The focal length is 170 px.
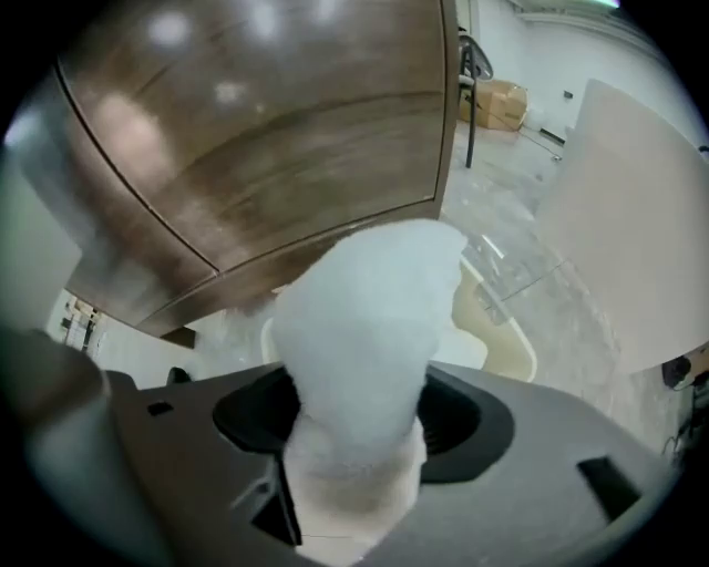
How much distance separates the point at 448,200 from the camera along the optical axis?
55.4 cm

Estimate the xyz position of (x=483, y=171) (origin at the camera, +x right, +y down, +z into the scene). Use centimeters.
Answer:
(66.6, -56.3, 66.0)

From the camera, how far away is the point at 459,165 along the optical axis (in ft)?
2.28

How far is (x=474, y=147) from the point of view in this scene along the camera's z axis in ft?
2.81

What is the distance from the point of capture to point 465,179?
618 mm

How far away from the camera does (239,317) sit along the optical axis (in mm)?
433

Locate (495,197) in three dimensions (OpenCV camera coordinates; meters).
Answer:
(0.583, -0.338, 0.540)

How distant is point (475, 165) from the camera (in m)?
0.69

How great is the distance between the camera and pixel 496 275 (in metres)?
0.39

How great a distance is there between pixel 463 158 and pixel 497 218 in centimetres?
54.4

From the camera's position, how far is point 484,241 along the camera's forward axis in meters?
0.44

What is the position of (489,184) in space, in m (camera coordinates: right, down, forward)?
(0.613, -0.435, 0.591)

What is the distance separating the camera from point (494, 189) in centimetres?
56.7
